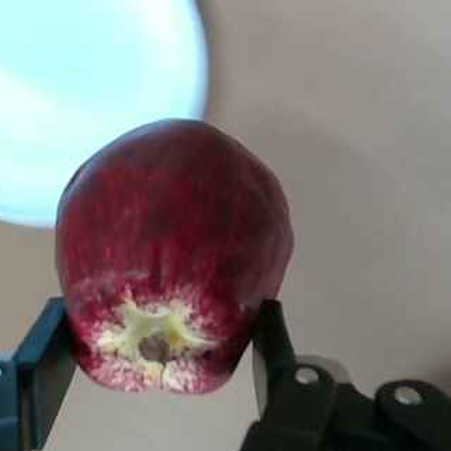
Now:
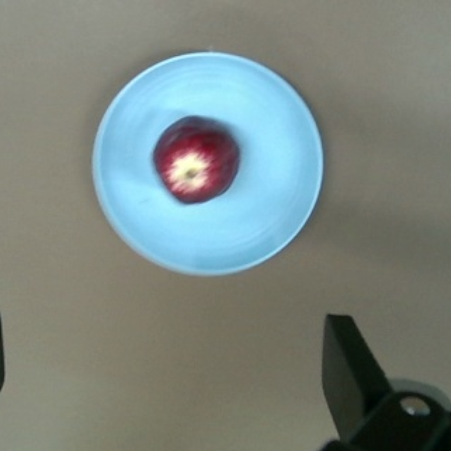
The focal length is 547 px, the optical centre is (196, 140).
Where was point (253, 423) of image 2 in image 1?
hidden
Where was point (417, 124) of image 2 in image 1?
[366, 118]
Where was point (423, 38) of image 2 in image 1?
out of view
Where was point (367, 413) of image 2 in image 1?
on the gripper
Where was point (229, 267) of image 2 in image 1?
[17, 216]
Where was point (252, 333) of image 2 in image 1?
[38, 299]
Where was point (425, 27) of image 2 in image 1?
out of view
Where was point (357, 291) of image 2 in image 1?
hidden
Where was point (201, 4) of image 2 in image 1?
out of view
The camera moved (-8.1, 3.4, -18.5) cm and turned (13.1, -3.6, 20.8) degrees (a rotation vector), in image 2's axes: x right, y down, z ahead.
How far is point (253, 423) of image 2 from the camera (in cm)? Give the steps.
Match in image 1: hidden, so can't triangulate
Depth ≈ 55.4 cm
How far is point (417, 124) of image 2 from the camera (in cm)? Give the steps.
Match in image 1: (366, 118)
Lens distortion: small
With the camera's turn undone = (366, 118) rotated by (-13.1, 3.6, -20.8) degrees = (408, 175)
Shift in y = 175 - 124 = 51 px
Pixels from centre = 175 - 140 = 35 px
Depth = (focal length * move down - pixels from centre * move ahead) / shift = (547 * 3.4 - 35 * (-18.5)) / 51 = (1859.8 - (-647.5)) / 51 = 2507.3 / 51 = 49.2 cm
